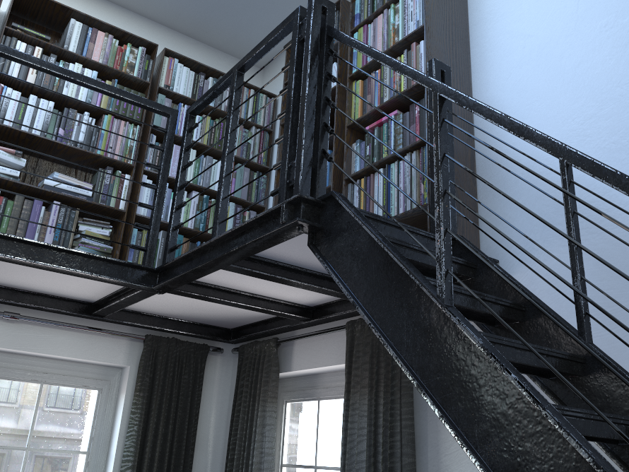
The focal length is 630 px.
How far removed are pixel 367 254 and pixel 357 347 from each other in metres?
1.20

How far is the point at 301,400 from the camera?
139 inches

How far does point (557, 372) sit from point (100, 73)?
3318mm

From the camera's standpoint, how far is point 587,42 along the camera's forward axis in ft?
7.72

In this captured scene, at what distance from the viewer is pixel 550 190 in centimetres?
234

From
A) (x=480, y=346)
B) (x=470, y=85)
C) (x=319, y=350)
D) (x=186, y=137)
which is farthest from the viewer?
(x=319, y=350)

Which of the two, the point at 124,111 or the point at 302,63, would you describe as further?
the point at 124,111

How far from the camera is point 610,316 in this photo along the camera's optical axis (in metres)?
1.14

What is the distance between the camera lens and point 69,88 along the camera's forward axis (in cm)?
353

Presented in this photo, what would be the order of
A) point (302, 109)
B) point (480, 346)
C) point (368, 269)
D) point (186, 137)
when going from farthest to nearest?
point (186, 137) > point (302, 109) > point (368, 269) > point (480, 346)

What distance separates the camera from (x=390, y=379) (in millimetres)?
2629

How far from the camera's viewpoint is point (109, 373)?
367cm

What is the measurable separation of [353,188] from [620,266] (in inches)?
48.6

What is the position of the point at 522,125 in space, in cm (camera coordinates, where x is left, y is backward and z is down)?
(-47, -139, -25)

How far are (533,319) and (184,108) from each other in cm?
273

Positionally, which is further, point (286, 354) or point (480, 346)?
point (286, 354)

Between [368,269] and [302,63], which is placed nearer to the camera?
[368,269]

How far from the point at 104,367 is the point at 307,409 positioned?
1.20 meters

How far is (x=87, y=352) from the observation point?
3.50m

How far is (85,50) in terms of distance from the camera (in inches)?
143

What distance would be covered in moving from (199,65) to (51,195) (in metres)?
1.35

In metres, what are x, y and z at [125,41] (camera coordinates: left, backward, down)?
(1.20, -3.88, -1.23)

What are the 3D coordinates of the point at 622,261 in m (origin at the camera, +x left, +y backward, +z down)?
(-1.00, -2.05, 0.08)
